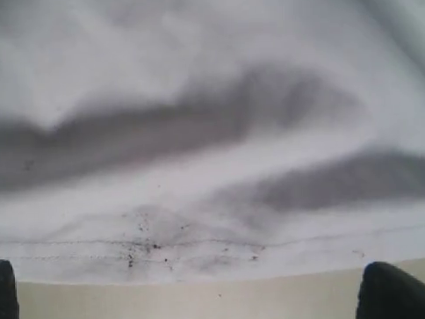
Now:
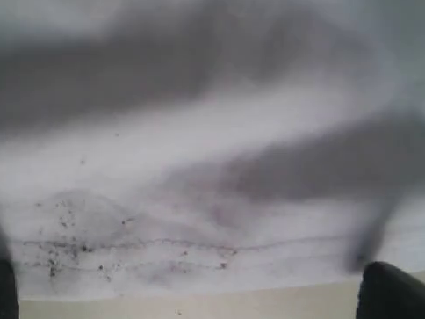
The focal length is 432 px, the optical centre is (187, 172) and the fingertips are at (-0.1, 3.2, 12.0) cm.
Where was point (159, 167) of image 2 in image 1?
[210, 188]
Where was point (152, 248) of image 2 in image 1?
[202, 246]
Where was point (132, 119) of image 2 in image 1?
[192, 156]
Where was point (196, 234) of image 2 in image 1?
[235, 235]
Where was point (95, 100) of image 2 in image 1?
[167, 144]
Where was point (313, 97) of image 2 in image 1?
[320, 135]
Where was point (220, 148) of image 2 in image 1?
[254, 173]
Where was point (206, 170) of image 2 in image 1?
[243, 189]
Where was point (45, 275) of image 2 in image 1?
[125, 266]
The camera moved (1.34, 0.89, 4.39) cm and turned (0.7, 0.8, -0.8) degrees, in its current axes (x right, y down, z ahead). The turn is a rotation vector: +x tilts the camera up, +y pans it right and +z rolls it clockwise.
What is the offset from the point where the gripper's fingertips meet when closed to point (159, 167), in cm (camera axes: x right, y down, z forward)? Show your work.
Same point in image 1: (210, 188)
Lens distortion: small
Without the rotation = (210, 188) rotated by (-0.7, -0.8, 0.8) degrees = (204, 194)
Shift in x = 204 − 159 = 45 px
Pixels from centre = 204 − 187 = 17 px
Depth = (focal length × move right − pixels from centre × move ahead) / shift = (432 × 1.34 − 17 × 4.39) / 45 = (578.88 − 74.63) / 45 = 504.25 / 45 = 11.2 cm
Right of the camera = (x − centre x) × depth / focal length = (159 − 187) × 11.2 / 432 = -0.7 cm
Down from the camera = (y − centre y) × depth / focal length = (167 − 172) × 11.2 / 432 = -0.1 cm
From the fingertips = (right, down, depth) − fingertips = (-0.7, -0.1, 11.2) − (-0.1, 3.2, 12.0) = (-0.6, -3.3, -0.8) cm
Between the fingers? no
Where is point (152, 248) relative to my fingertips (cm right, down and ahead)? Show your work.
Same point in image 1: (202, 246)
Lens distortion: small
Without the rotation = (202, 246) rotated by (-0.7, -0.8, 0.8) degrees = (195, 252)
Shift in x = 195 − 152 = 43 px
Pixels from centre = 195 − 187 = 8 px
Depth = (focal length × move right − pixels from centre × move ahead) / shift = (432 × 1.34 − 8 × 4.39) / 43 = (578.88 − 35.12) / 43 = 543.76 / 43 = 12.6 cm
Right of the camera = (x − centre x) × depth / focal length = (152 − 187) × 12.6 / 432 = -1.0 cm
Down from the camera = (y − centre y) × depth / focal length = (248 − 172) × 12.6 / 432 = 2.2 cm
From the fingertips = (right, down, depth) − fingertips = (-1.0, 2.2, 12.6) − (-0.1, 3.2, 12.0) = (-0.9, -1.0, 0.6) cm
Between the fingers? maybe
